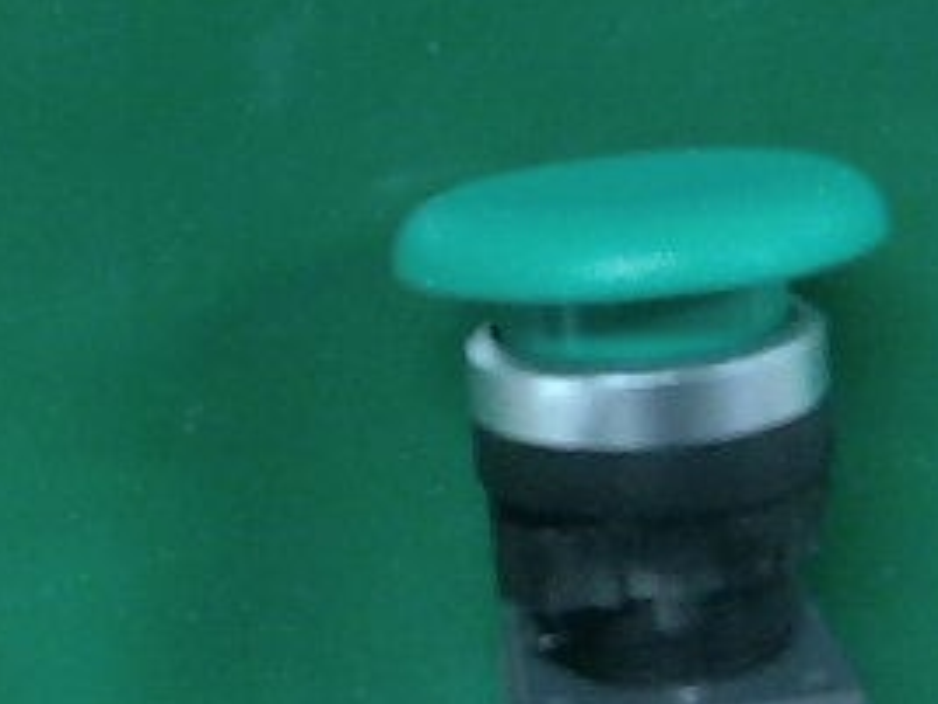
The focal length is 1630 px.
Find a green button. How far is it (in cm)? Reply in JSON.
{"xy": [617, 260], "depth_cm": 12.4}
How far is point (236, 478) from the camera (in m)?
0.15
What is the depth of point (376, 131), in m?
0.15
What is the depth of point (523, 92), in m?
0.15
